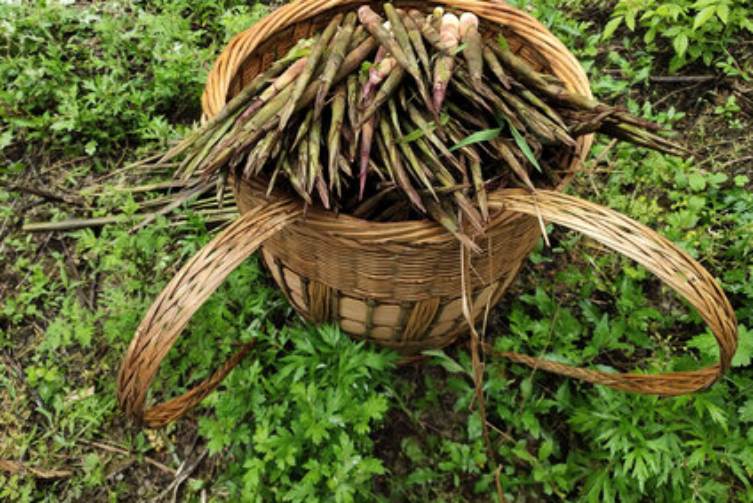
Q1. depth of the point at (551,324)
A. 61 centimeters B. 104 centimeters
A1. B

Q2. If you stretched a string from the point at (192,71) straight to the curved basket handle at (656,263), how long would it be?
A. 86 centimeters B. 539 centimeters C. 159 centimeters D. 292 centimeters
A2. A

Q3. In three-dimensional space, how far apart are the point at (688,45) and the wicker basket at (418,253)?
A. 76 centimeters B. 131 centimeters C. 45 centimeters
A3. A

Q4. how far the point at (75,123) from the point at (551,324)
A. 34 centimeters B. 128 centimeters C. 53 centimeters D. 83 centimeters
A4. D

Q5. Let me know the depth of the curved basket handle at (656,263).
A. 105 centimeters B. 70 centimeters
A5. B

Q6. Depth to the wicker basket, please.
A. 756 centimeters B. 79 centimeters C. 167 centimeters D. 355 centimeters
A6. B

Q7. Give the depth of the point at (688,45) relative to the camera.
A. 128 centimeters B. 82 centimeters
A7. A

